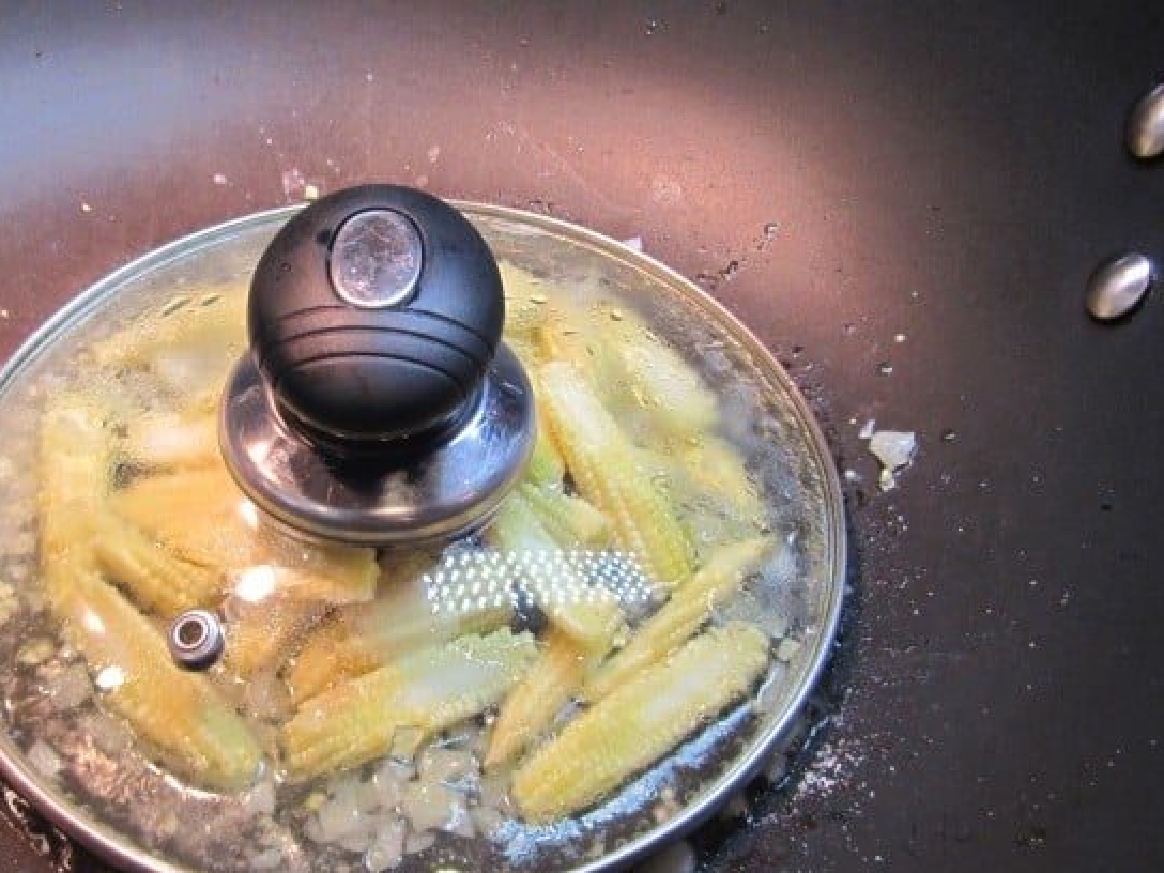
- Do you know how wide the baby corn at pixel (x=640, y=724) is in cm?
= 1.6
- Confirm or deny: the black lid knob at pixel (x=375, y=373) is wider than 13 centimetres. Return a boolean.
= false
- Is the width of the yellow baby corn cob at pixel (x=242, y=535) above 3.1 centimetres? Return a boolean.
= false
